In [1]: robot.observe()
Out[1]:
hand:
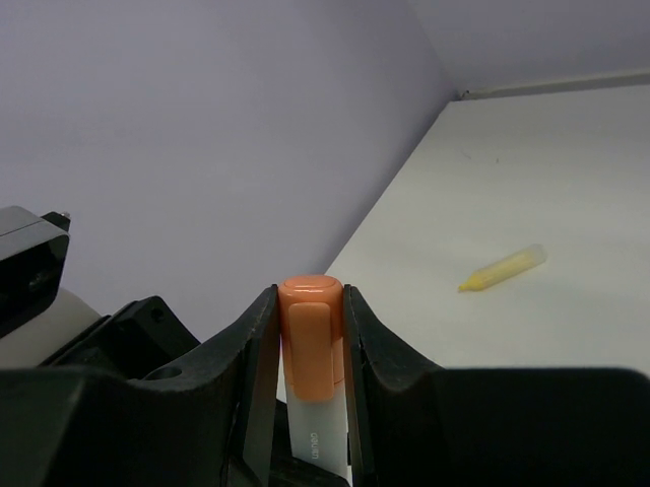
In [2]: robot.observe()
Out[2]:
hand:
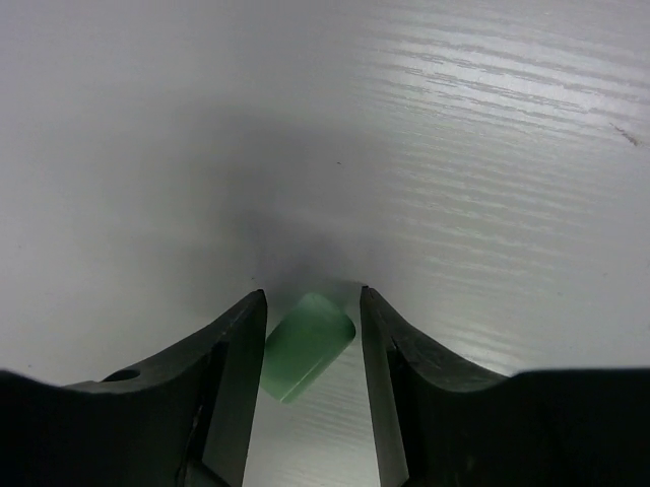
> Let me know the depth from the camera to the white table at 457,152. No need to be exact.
0.14 m
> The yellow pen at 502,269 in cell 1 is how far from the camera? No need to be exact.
0.46 m
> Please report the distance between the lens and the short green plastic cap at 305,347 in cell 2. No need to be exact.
0.14 m
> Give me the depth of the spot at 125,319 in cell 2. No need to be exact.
0.16 m
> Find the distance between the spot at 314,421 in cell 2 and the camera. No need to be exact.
0.17 m
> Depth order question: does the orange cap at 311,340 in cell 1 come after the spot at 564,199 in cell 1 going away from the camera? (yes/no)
No
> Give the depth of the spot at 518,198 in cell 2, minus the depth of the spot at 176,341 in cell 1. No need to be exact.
-0.04 m
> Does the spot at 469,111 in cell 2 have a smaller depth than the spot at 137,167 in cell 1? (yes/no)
Yes
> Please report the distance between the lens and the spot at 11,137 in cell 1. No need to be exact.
0.44 m
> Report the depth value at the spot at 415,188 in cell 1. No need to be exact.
0.66 m
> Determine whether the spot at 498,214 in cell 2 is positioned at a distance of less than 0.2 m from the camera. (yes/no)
Yes
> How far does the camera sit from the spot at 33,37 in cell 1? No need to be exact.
0.43 m
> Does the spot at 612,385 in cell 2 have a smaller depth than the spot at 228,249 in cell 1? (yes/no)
Yes
